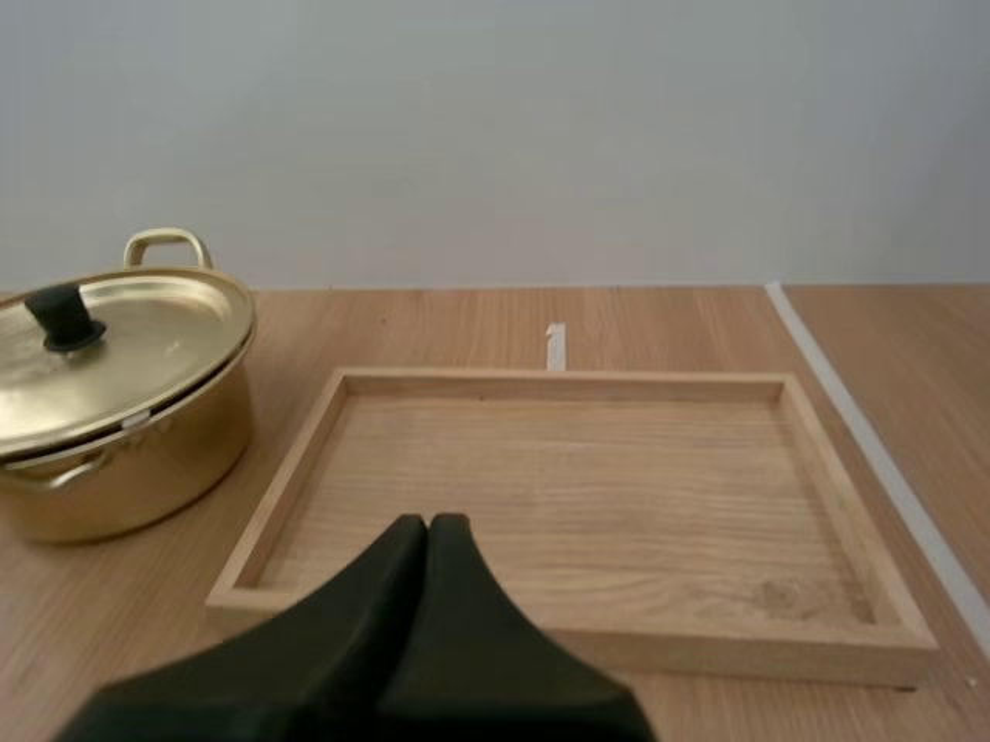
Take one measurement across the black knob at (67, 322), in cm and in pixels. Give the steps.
True size ≈ 3.0 cm
Edge pixels: (51, 288), (80, 347)
Size in the image = √((80 - 51)² + (347 - 288)²) = 66 px
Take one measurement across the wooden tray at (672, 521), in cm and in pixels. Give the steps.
True size ≈ 26.0 cm
Edge pixels: (265, 496), (878, 532)
Size in the image = √((878 - 265)² + (532 - 496)²) = 614 px
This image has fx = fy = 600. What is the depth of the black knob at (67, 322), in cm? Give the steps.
Distance from the camera = focal length · true size / size in the image = 600 · 3.0 / 66 = 27.3 cm
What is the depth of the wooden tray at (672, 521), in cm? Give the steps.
Distance from the camera = focal length · true size / size in the image = 600 · 26.0 / 614 = 25.4 cm
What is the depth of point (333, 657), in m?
0.060
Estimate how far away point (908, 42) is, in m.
0.358
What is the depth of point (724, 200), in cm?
42.2
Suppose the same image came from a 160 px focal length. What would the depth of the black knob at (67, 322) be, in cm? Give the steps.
Distance from the camera = focal length · true size / size in the image = 160 · 3.0 / 66 = 7.3 cm
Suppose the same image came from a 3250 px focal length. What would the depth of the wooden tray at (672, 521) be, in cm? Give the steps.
Distance from the camera = focal length · true size / size in the image = 3250 · 26.0 / 614 = 137.6 cm
